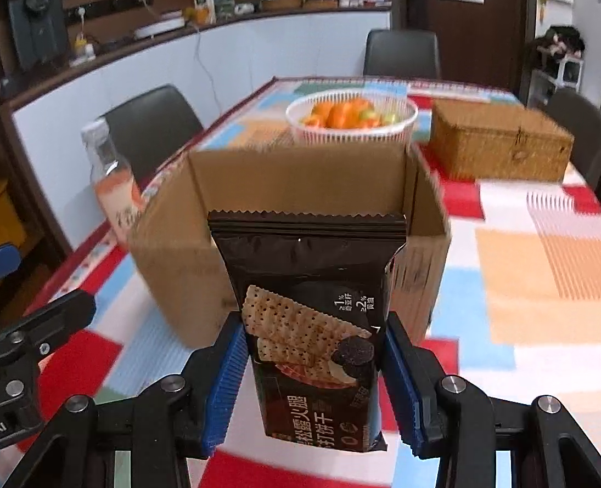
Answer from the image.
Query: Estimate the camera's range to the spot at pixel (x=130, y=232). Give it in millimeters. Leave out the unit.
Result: 239
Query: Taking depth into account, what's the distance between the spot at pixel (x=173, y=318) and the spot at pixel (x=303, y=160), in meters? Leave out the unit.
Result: 0.196
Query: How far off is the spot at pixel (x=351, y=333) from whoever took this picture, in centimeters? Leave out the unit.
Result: 10.8
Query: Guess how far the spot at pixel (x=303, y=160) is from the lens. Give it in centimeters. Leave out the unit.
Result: 32.9
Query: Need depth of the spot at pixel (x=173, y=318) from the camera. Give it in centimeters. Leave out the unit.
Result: 28.6
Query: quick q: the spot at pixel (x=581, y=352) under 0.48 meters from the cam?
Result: yep
